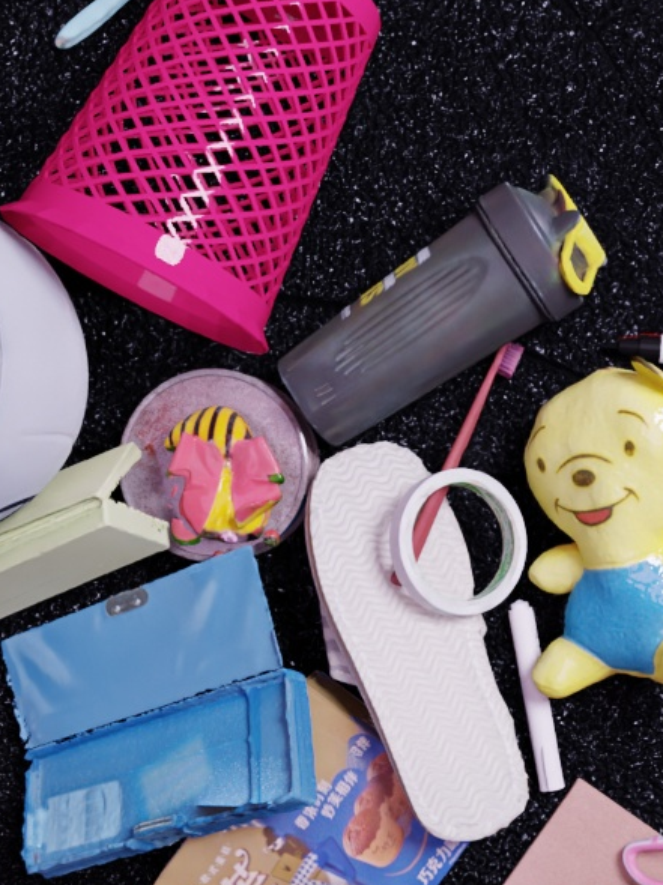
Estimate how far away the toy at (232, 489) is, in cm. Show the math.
Edges: (215, 405), (215, 554)
Physical size across the view ≈ 9.8 cm
Size in pixels = 554 − 405 = 149 px
Focal length ≈ 1380 px
Depth = focal length × physical size ÷ size in pixels = 1380 × 9.8 ÷ 149 = 90.8 cm
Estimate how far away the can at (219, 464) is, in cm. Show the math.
Edges: (122, 478), (313, 477)
Physical size across the view ≈ 13.1 cm
Size in pixels = √((313 − 122)² + (478 − 477)²) = 191 px
Depth = focal length × physical size ÷ size in pixels = 1380 × 13.1 ÷ 191 = 94.6 cm
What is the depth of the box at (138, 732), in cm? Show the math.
Edges: (26, 772), (306, 690)
Physical size across the view ≈ 19.6 cm
Size in pixels = √((306 − 26)² + (772 − 690)²) = 292 px
Depth = focal length × physical size ÷ size in pixels = 1380 × 19.6 ÷ 292 = 92.6 cm
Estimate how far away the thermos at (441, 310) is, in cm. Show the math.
Edges: (292, 399), (582, 215)
Physical size across the view ≈ 22.7 cm
Size in pixels = √((582 − 292)² + (399 − 215)²) = 343 px
Depth = focal length × physical size ÷ size in pixels = 1380 × 22.7 ÷ 343 = 91.3 cm
